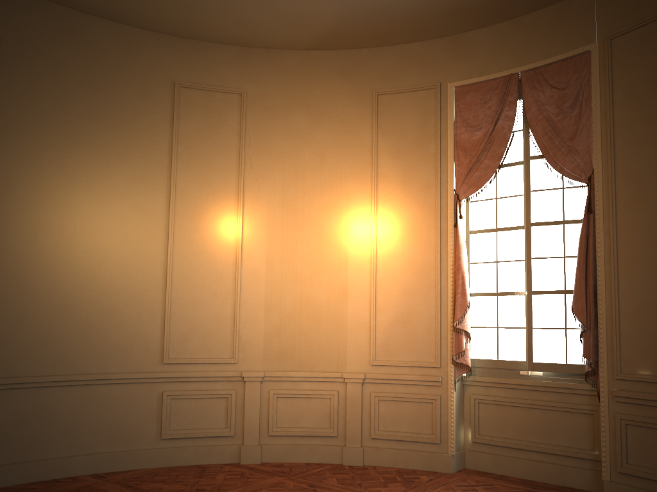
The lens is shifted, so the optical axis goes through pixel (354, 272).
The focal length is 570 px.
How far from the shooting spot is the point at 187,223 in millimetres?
5661

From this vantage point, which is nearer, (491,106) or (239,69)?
(491,106)

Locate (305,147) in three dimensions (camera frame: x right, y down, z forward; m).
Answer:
(-0.52, -1.31, 5.93)

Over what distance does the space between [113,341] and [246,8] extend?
3.32 m

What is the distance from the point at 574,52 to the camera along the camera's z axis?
4.93 metres

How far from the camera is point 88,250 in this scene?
5.23 meters

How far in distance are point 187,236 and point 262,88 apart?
1743 mm

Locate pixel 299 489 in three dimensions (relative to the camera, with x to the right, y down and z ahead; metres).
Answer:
(-0.46, 1.80, 4.71)

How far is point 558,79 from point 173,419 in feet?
15.6

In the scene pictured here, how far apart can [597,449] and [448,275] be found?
6.48ft

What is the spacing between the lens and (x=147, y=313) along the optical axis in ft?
17.9

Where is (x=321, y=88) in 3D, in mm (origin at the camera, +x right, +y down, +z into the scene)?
(-347, -1933, 5983)

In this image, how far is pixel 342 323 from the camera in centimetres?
573

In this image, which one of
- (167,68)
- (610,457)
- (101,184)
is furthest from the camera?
(167,68)

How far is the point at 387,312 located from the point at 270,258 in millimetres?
1315

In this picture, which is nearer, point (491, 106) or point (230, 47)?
point (491, 106)

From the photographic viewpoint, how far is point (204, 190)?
5.74 meters

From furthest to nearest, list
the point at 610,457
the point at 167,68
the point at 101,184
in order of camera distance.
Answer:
the point at 167,68
the point at 101,184
the point at 610,457

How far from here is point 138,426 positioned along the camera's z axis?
534 centimetres

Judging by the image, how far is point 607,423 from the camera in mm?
4502

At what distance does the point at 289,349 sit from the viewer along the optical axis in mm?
5741

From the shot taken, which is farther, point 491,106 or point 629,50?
point 491,106

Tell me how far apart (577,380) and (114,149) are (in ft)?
15.5
